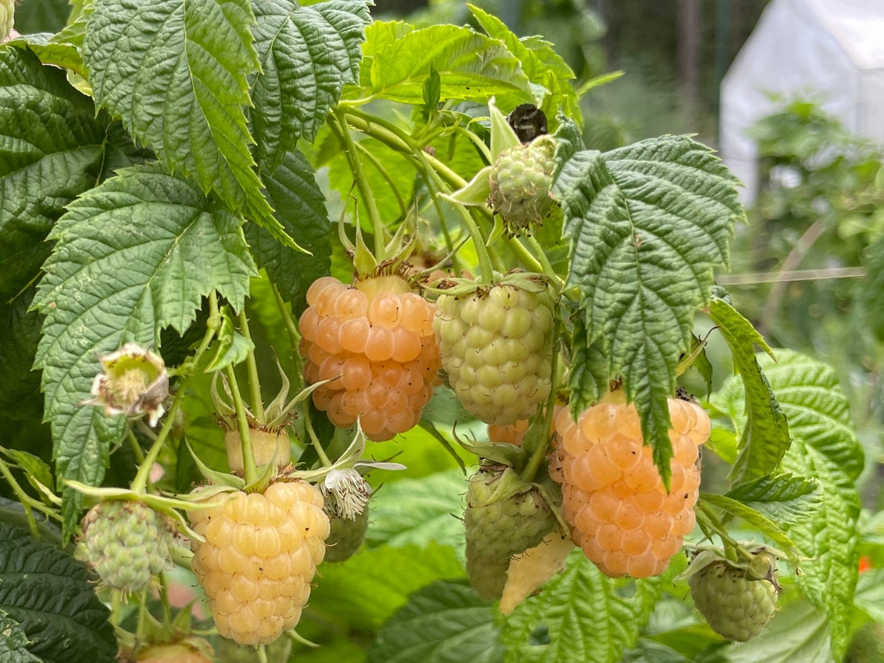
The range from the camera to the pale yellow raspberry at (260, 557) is 216 millimetres.
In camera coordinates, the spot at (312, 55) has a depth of 224 millimetres.
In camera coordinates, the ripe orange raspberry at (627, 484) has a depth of 213 millimetres.
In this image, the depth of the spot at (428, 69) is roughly 252 millimetres.
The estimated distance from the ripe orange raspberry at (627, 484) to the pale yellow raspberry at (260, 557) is 52 millimetres.
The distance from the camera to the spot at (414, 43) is 249 millimetres.
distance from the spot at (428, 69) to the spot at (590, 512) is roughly 82 millimetres
